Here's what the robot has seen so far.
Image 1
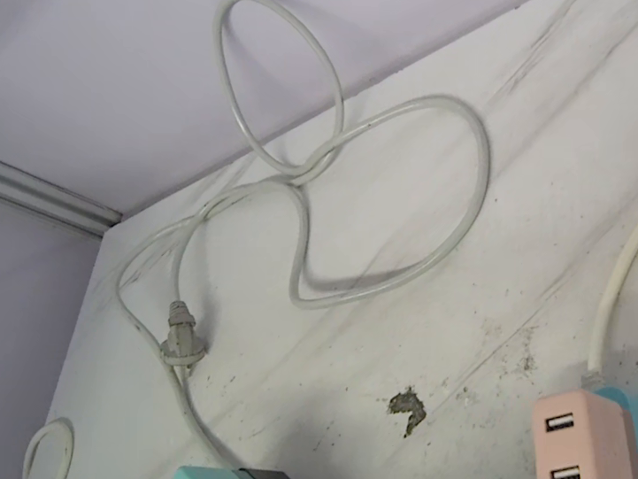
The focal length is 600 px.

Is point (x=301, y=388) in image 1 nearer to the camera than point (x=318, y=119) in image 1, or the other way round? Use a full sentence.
Between point (x=318, y=119) in image 1 and point (x=301, y=388) in image 1, the one more in the foreground is point (x=301, y=388) in image 1.
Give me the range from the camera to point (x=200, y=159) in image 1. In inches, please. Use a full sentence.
Point (x=200, y=159) in image 1 lies at roughly 29.5 in from the camera.
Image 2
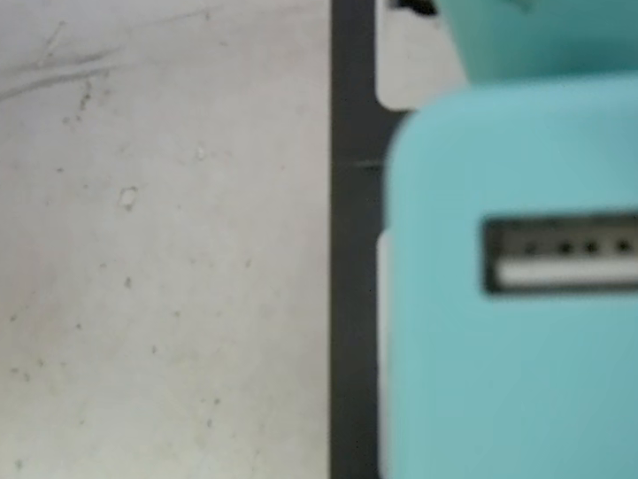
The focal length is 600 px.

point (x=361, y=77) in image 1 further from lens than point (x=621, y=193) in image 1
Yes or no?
yes
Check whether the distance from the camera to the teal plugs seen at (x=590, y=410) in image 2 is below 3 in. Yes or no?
yes
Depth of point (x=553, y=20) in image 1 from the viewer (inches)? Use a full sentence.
Relative to the camera, point (x=553, y=20) in image 1 sits at a depth of 15.6 in.
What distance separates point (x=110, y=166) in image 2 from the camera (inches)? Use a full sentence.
Point (x=110, y=166) in image 2 is at a depth of 5.7 in.
